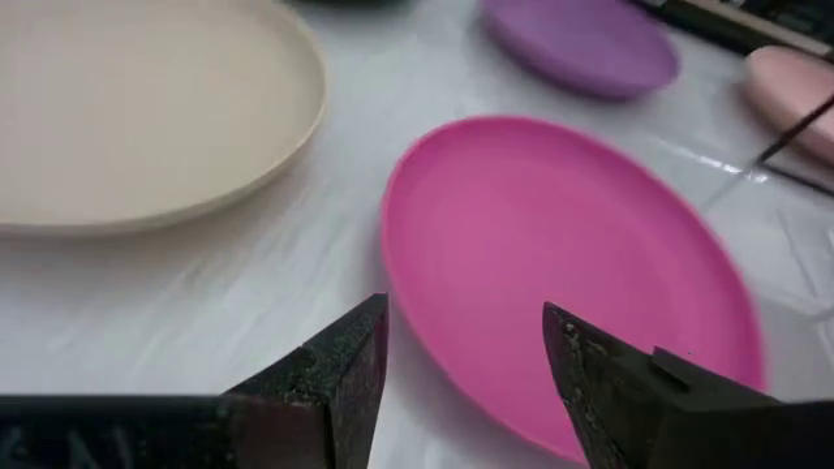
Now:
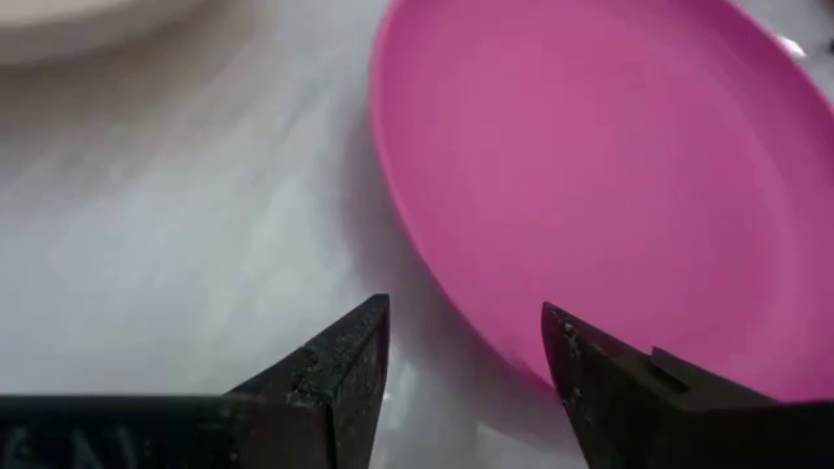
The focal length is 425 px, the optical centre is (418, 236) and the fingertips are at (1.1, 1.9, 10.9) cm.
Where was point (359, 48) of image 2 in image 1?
[377, 188]
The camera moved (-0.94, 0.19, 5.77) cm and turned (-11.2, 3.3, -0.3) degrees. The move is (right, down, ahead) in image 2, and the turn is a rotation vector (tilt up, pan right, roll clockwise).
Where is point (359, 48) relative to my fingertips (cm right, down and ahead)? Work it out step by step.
Match in image 1: (377, 188)
Lens distortion: small
With the camera's turn undone = (377, 188) rotated by (11.2, -3.3, 0.3) degrees = (350, 100)
Shift in y = 100 - 48 = 52 px
Pixels from centre = 100 - 236 = -136 px
Depth = (focal length * move down - pixels from centre * move ahead) / shift = (425 * 0.19 - (-136) * 5.77) / 52 = (80.75 - (-784.72)) / 52 = 865.47 / 52 = 16.6 cm
Right of the camera = (x - centre x) * depth / focal length = (359 - 418) * 16.6 / 425 = -2.3 cm
Down from the camera = (y - centre y) * depth / focal length = (48 - 236) * 16.6 / 425 = -7.3 cm
Offset = (right, down, depth) - fingertips = (-2.3, -7.3, 16.6) - (1.1, 1.9, 10.9) = (-3.4, -9.2, 5.7) cm
Would closing now pinch that exact spot? no
